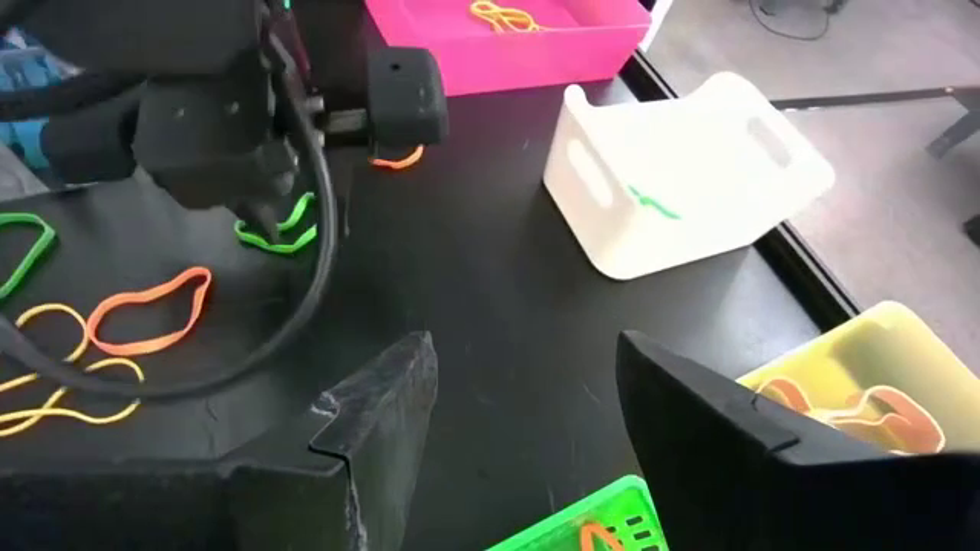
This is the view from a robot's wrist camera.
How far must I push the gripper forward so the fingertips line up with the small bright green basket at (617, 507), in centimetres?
9.1 centimetres
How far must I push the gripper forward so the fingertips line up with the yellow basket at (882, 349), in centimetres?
21.1 centimetres
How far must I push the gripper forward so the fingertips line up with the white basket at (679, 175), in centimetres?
36.2 centimetres
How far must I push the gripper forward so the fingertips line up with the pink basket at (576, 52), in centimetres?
42.3 centimetres
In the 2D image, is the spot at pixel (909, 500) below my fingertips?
yes
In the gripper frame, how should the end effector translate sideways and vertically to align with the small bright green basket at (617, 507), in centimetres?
right by 5.3 centimetres / down by 13.8 centimetres
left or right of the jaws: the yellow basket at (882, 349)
right
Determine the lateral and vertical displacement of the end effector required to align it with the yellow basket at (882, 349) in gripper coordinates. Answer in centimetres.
right by 26.8 centimetres / down by 11.8 centimetres
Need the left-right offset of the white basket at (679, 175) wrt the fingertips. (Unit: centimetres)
right by 16.4 centimetres
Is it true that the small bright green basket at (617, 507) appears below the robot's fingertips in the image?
yes
